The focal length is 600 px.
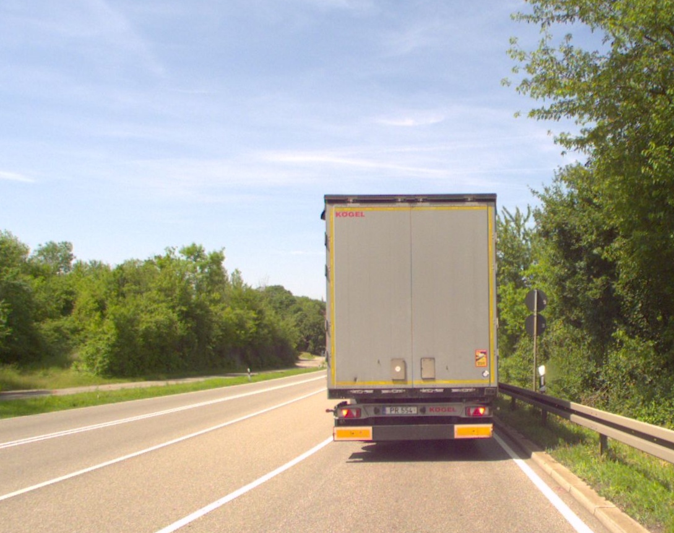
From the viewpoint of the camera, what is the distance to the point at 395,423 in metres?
9.72

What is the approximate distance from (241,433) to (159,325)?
134 ft

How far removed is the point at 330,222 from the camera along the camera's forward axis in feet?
30.2

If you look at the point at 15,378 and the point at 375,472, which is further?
the point at 15,378

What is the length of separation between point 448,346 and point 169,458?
4718 millimetres

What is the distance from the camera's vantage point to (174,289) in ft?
193

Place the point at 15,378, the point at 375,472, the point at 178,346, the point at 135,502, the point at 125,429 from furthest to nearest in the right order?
1. the point at 178,346
2. the point at 15,378
3. the point at 125,429
4. the point at 375,472
5. the point at 135,502

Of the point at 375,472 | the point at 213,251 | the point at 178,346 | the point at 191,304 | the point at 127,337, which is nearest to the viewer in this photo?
the point at 375,472

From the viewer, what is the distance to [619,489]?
5.78 m

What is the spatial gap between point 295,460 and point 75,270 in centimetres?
8084

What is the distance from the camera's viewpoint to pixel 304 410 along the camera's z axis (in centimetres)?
1838

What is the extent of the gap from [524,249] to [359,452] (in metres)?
23.6

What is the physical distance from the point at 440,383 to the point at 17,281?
155 feet

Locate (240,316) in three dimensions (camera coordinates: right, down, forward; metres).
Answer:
(-11.42, 6.42, 77.17)

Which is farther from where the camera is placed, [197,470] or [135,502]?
[197,470]

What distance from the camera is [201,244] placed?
71.5 meters

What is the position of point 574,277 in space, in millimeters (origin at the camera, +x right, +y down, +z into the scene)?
(7121, 270, 17246)

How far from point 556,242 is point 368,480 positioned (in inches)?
416

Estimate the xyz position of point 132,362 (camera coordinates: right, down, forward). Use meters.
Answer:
(-14.93, 7.29, 47.17)

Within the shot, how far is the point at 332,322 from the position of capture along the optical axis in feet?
29.5

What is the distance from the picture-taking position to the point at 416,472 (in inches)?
306

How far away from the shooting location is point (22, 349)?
160 ft
